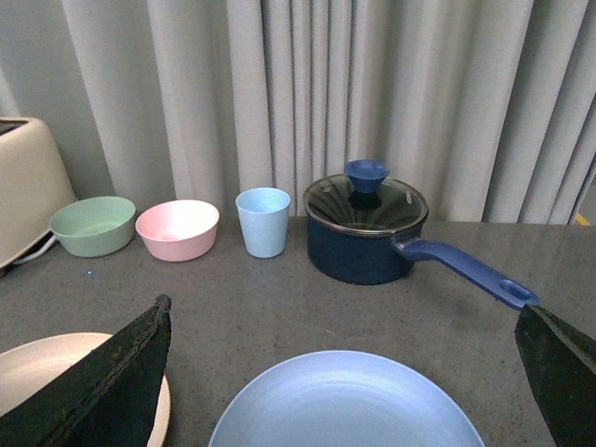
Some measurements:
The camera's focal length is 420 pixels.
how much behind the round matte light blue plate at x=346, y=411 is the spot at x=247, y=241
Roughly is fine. Around 235 mm
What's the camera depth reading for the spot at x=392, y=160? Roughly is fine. Around 681 mm
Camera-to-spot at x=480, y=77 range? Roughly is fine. Around 588 mm
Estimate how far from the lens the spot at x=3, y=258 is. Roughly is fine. Around 568 mm
